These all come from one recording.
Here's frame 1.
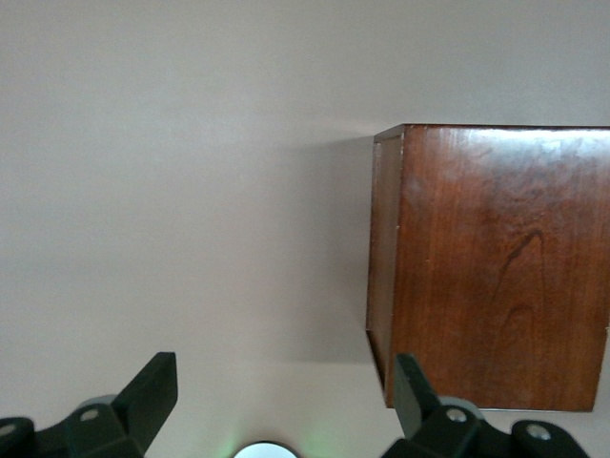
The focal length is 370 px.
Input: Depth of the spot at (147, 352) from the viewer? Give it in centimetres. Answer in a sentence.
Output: From the viewpoint of this photo, the spot at (147, 352) is 68.7cm away.
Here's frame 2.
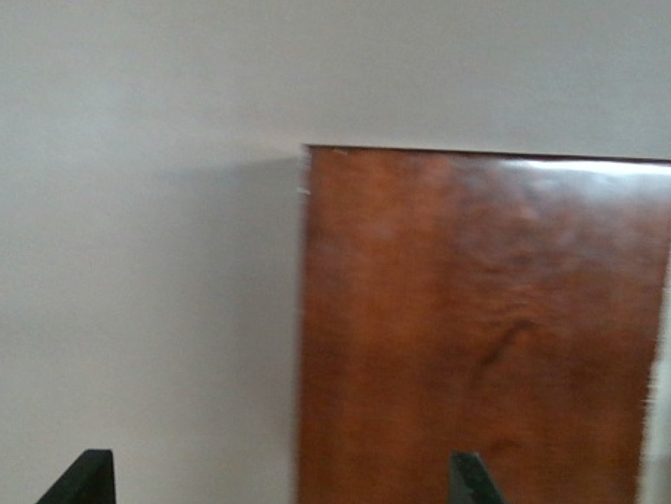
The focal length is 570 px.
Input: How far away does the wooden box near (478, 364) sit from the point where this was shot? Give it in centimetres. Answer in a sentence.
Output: Looking through the camera, the wooden box near (478, 364) is about 40.0cm away.
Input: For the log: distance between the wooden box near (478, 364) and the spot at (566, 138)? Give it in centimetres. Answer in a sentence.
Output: Measured in 3D, the distance from the wooden box near (478, 364) to the spot at (566, 138) is 31.0cm.
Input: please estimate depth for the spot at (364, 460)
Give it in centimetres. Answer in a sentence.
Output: The range from the camera to the spot at (364, 460) is 40.6cm.
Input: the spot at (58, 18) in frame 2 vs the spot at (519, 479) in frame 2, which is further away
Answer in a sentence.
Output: Seen from the camera, of the spot at (58, 18) in frame 2 and the spot at (519, 479) in frame 2 the further one is the spot at (58, 18) in frame 2.
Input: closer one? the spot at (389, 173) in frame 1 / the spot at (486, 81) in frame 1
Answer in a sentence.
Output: Of the spot at (389, 173) in frame 1 and the spot at (486, 81) in frame 1, the lower depth value goes to the spot at (389, 173) in frame 1.
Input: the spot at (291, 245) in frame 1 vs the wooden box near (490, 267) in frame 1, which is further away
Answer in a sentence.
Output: Out of the spot at (291, 245) in frame 1 and the wooden box near (490, 267) in frame 1, the one further from the camera is the spot at (291, 245) in frame 1.
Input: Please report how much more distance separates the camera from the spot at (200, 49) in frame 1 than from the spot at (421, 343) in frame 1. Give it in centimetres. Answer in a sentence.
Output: Subtracting the depth of the spot at (421, 343) in frame 1 from that of the spot at (200, 49) in frame 1 gives 14.0cm.
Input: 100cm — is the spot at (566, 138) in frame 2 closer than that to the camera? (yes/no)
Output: Yes.
